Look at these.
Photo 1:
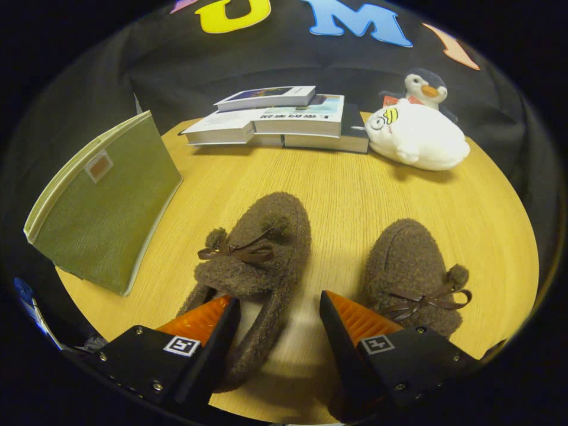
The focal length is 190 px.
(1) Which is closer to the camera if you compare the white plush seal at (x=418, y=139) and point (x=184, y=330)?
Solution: point (x=184, y=330)
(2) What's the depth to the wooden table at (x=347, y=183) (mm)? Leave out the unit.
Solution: 270
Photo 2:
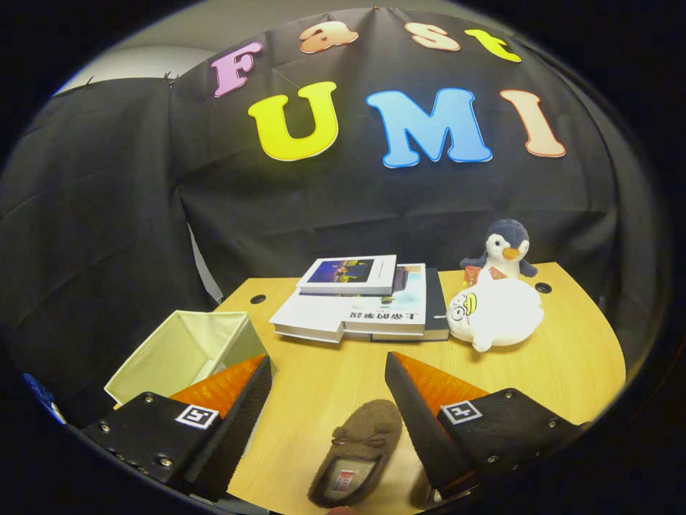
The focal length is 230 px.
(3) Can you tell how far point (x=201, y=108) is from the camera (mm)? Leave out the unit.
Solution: 663
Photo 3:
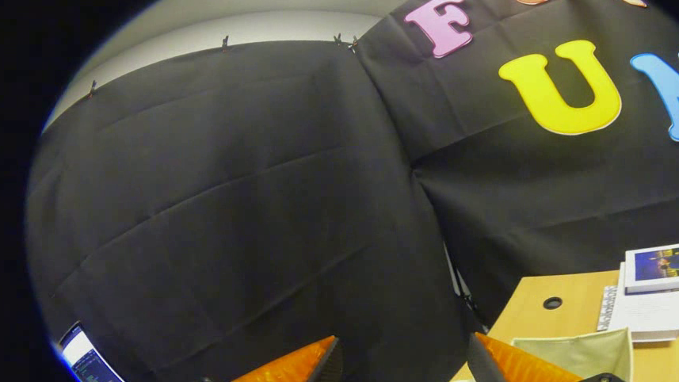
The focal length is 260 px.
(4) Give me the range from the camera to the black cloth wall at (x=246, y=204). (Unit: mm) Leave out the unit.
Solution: 701
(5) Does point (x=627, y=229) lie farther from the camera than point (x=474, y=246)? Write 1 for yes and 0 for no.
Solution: 0
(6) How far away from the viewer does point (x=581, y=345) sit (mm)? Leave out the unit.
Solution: 162
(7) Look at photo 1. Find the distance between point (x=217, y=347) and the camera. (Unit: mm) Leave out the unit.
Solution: 74
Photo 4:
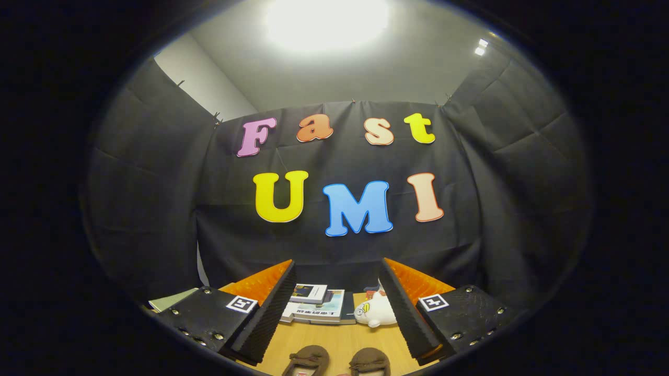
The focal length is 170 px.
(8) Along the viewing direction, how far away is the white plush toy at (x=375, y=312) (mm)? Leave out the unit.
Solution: 391
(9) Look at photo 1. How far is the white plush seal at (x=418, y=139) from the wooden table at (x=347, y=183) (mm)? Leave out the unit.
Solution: 145
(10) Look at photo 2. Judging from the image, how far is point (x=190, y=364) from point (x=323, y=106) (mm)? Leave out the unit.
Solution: 895
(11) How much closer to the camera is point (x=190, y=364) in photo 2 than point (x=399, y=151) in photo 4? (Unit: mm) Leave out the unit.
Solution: 590
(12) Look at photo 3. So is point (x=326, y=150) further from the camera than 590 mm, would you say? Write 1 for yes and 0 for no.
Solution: 1
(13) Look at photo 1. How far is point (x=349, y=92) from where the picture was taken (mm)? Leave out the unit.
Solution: 514
